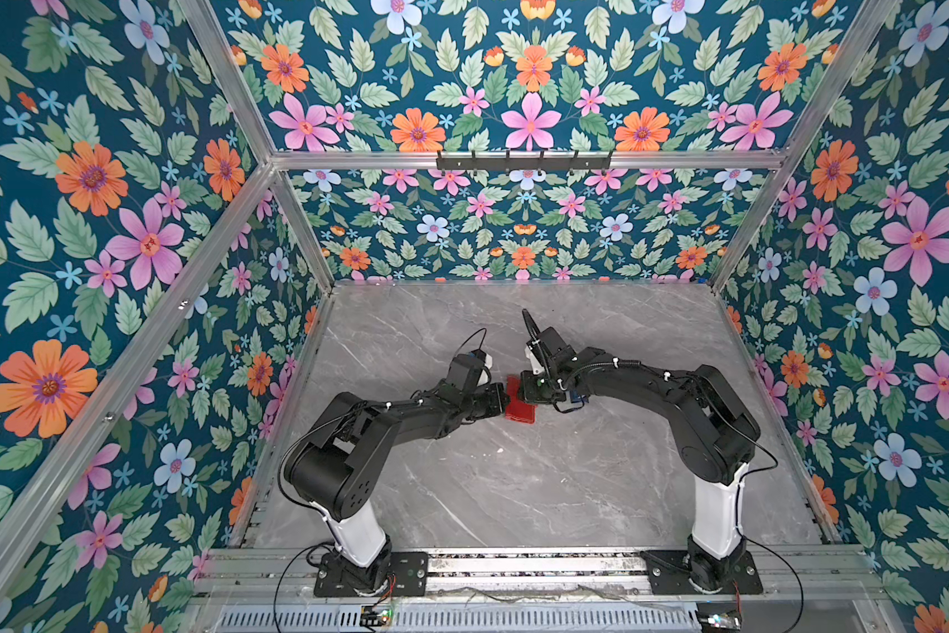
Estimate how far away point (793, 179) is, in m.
0.95
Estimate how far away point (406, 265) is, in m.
1.23
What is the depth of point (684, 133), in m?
0.92
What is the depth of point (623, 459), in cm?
89.9
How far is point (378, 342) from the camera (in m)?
1.10
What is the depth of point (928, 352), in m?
0.66
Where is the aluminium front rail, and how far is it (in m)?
(833, 574), 0.768 m
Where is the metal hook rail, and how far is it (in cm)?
(473, 163), 94.1 cm
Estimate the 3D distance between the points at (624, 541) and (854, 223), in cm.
76.0
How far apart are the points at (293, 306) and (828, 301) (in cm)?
128.1
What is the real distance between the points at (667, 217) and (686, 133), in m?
0.23
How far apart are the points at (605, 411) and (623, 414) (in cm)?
4.2
